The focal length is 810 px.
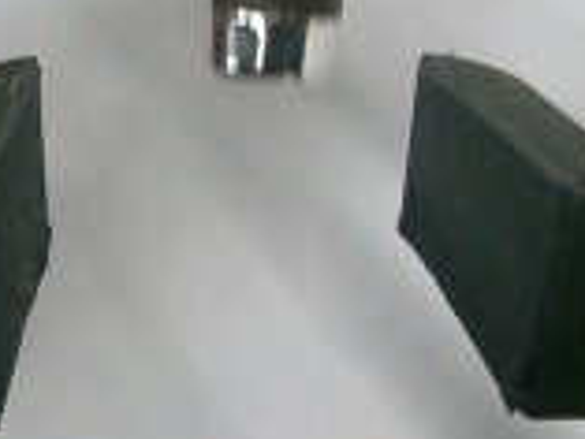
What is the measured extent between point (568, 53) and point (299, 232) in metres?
0.07

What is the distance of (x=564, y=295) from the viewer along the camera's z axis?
81 millimetres

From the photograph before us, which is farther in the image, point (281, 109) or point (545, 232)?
point (281, 109)

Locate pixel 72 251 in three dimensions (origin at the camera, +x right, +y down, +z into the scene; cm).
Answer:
(-5.9, 0.8, 21.1)

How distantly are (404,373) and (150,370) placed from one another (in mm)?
58

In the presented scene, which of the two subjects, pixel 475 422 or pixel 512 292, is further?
pixel 475 422

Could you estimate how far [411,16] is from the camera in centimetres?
19.7

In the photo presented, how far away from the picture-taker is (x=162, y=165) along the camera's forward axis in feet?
0.69

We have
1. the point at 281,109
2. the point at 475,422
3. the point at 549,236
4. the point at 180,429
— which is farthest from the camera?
the point at 281,109

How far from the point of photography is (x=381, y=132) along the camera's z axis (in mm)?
187

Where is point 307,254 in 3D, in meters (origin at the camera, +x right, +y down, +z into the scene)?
(0.002, 0.007, 0.182)

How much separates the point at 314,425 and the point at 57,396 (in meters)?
0.07

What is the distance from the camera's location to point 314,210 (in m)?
0.19

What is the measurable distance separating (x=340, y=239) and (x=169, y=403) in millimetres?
52

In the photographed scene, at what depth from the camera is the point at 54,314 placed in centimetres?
20.4

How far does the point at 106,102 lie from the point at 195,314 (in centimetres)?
7.7

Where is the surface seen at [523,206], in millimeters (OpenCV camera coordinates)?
(22, -2, 84)

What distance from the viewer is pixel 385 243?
175 millimetres

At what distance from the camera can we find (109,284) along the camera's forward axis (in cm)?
20.1

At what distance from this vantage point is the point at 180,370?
18.3 centimetres

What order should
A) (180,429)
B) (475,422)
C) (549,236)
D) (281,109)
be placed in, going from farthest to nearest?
1. (281,109)
2. (180,429)
3. (475,422)
4. (549,236)

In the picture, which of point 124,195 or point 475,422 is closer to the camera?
point 475,422
